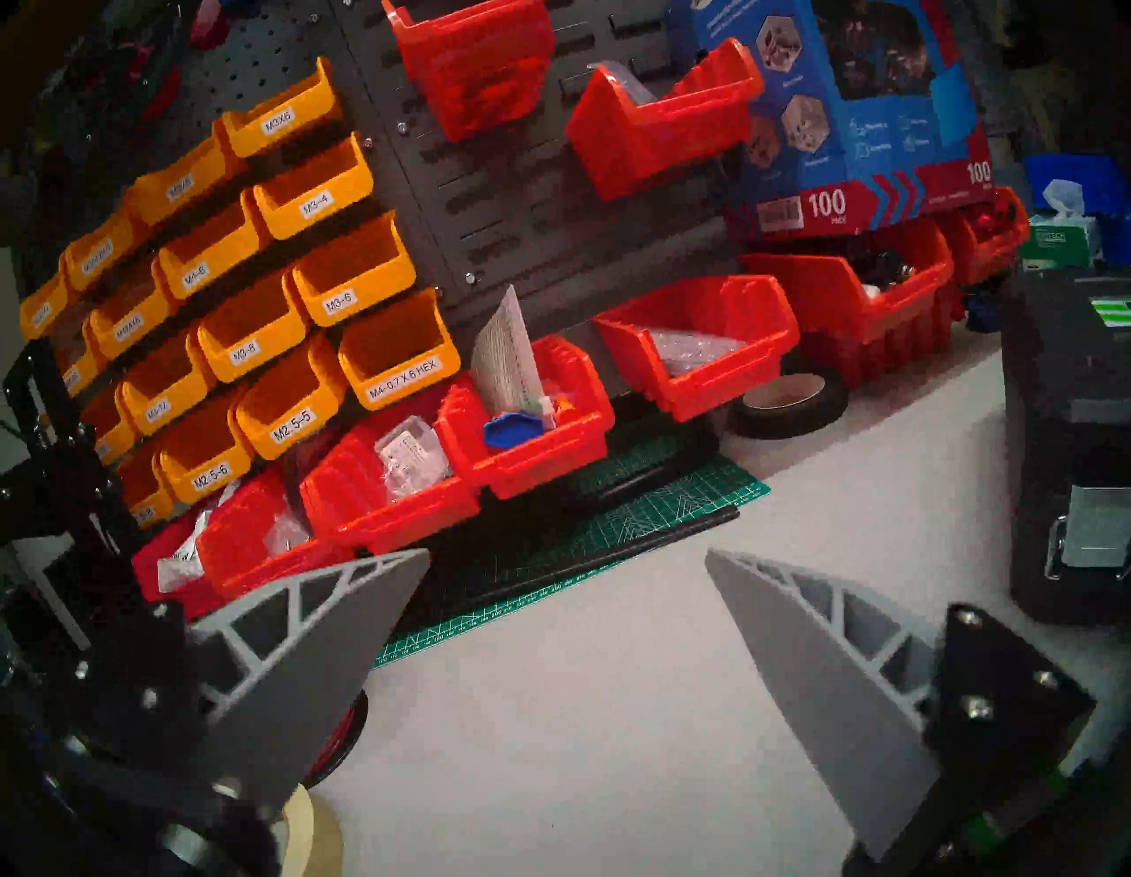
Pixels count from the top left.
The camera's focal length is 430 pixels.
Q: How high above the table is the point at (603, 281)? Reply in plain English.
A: The point at (603, 281) is 18.3 centimetres above the table.
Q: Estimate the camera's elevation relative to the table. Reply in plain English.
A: The camera is 20.4 centimetres above the table.
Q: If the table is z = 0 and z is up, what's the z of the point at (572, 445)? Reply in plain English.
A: Relative to the table, the height of the point at (572, 445) is 10.7 centimetres.
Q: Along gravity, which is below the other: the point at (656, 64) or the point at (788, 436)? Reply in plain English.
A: The one that's lower is the point at (788, 436).
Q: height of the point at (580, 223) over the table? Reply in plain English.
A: The point at (580, 223) is 24.3 centimetres above the table.
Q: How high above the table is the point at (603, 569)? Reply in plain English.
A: Measured up from the table, the point at (603, 569) is at 0.0 centimetres.
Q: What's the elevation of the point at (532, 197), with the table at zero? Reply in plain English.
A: The point at (532, 197) is 28.3 centimetres above the table.
